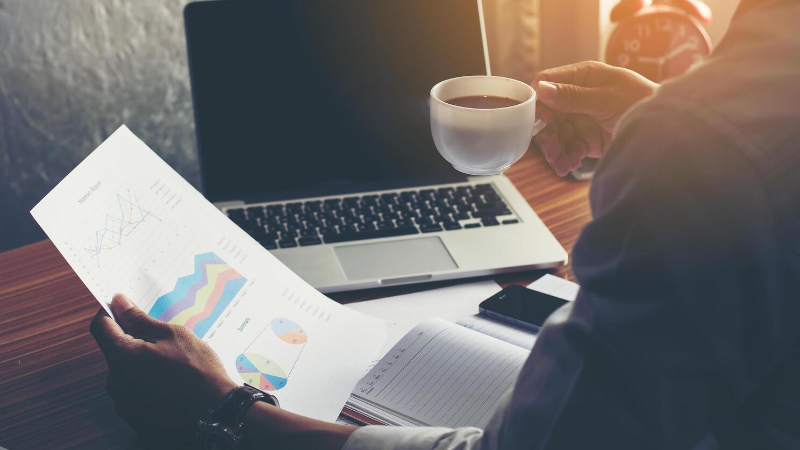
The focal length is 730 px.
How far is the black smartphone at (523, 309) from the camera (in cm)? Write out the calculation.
Edges: (479, 312), (567, 301)
Real size across the line of sight ≈ 10.8 cm
Size in the image = √((567 - 479)² + (312 - 301)²) = 89 px
Distance from the camera = focal length × real size / size in the image = 730 × 10.8 / 89 = 88.6 cm
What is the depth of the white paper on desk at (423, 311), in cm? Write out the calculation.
Edges: (350, 308), (496, 283)
Real size across the line of sight ≈ 18.7 cm
Size in the image = √((496 - 350)² + (308 - 283)²) = 148 px
Distance from the camera = focal length × real size / size in the image = 730 × 18.7 / 148 = 92.2 cm
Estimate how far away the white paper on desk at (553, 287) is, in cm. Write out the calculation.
Edges: (528, 284), (575, 299)
Real size across the line of sight ≈ 6.4 cm
Size in the image = √((575 - 528)² + (299 - 284)²) = 49 px
Distance from the camera = focal length × real size / size in the image = 730 × 6.4 / 49 = 95.3 cm
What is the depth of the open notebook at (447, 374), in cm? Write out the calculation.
Edges: (342, 414), (528, 350)
Real size across the line of sight ≈ 20.0 cm
Size in the image = √((528 - 342)² + (414 - 350)²) = 197 px
Distance from the camera = focal length × real size / size in the image = 730 × 20.0 / 197 = 74.1 cm
